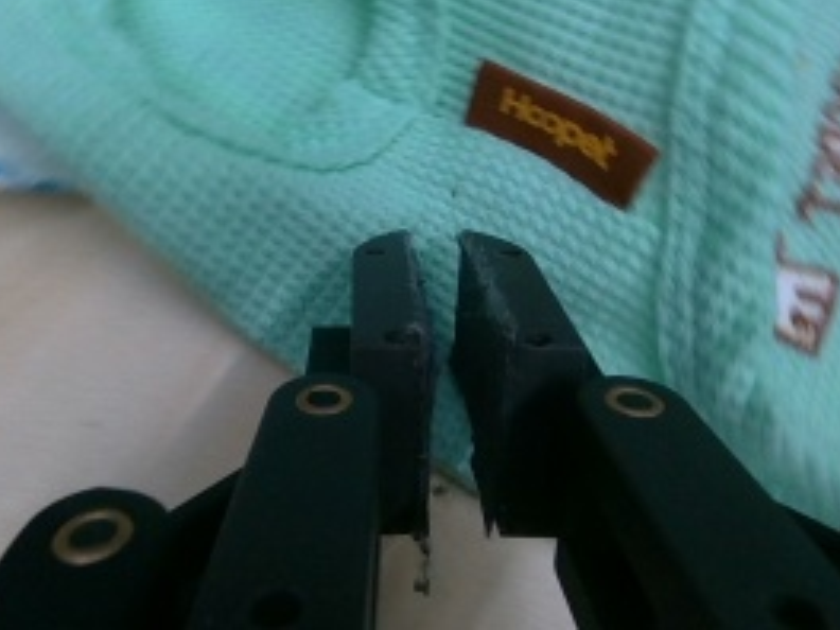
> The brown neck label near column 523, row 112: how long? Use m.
Roughly 0.03 m at its longest.
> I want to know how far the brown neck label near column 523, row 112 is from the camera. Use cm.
About 10 cm.
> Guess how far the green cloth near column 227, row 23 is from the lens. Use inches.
About 4 in.
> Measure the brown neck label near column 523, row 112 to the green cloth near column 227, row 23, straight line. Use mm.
My estimate is 50 mm.
